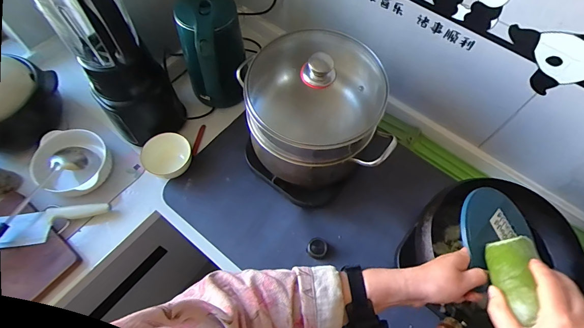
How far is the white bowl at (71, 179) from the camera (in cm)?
70.5
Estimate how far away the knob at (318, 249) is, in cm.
68.9
